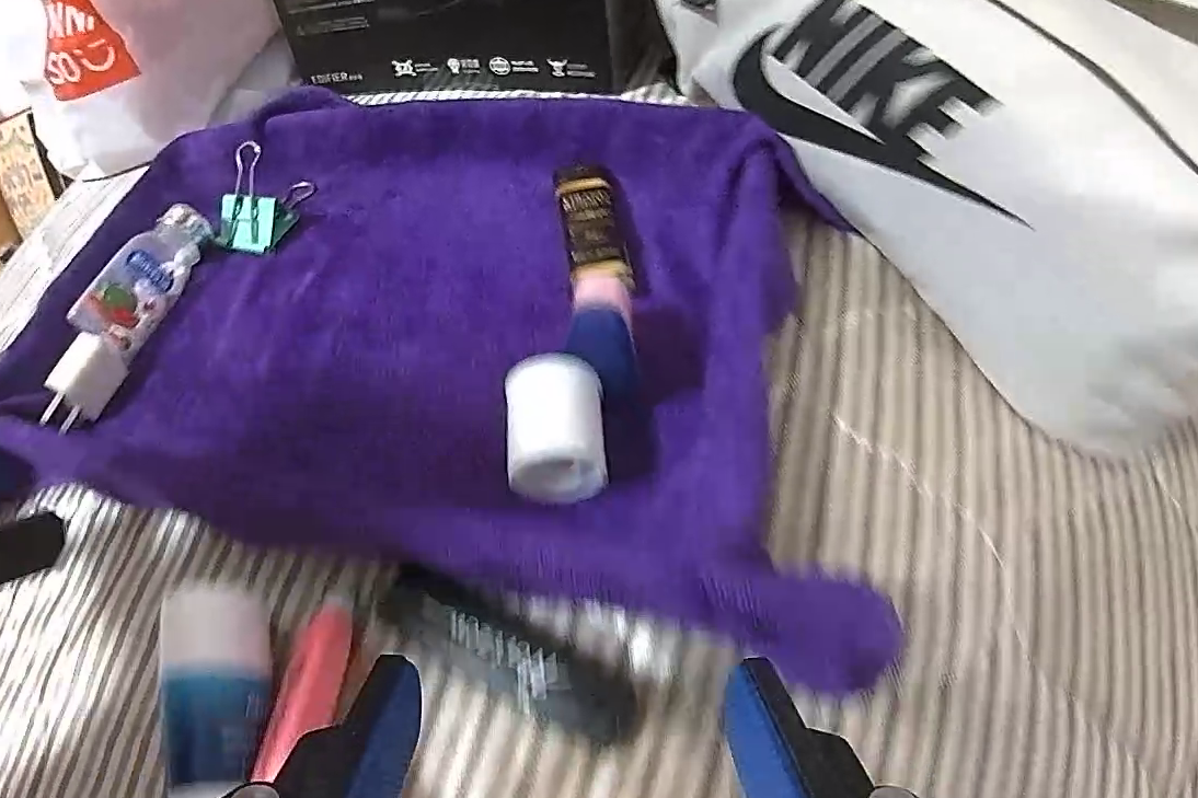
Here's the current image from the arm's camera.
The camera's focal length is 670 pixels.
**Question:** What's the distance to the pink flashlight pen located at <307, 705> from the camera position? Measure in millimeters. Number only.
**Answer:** 164

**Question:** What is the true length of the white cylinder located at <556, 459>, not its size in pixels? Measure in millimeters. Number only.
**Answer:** 44

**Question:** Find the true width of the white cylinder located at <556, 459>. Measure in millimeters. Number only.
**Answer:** 27

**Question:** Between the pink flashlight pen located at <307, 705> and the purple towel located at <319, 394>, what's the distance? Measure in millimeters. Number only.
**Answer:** 122

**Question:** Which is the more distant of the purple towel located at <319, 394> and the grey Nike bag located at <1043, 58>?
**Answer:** purple towel

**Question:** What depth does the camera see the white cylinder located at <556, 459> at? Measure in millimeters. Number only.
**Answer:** 188

